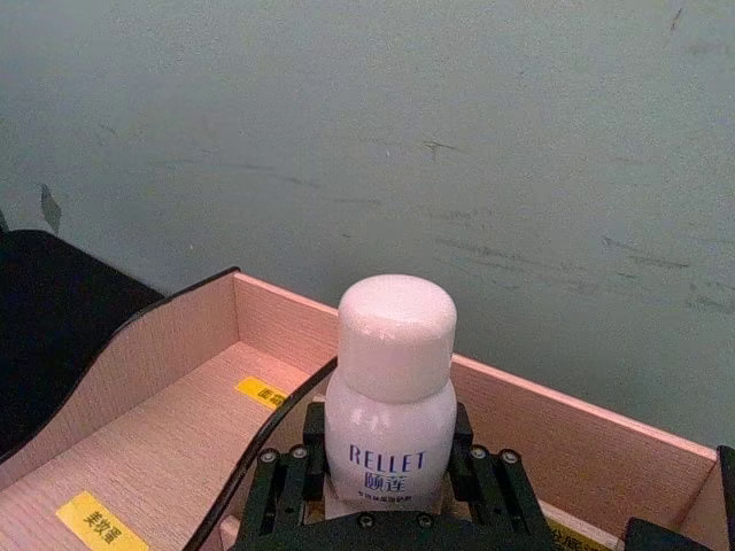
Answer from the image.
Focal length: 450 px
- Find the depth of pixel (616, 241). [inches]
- Roughly 9.3 inches from the viewpoint.
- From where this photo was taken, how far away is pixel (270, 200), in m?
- 0.379 meters from the camera.
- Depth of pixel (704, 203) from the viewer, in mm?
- Roughly 209 millimeters from the viewpoint.
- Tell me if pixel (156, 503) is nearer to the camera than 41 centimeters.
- yes
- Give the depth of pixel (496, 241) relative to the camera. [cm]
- It's roughly 27.6 centimeters from the lens.
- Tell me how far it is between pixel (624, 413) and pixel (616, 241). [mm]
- It comes to 108 millimeters.
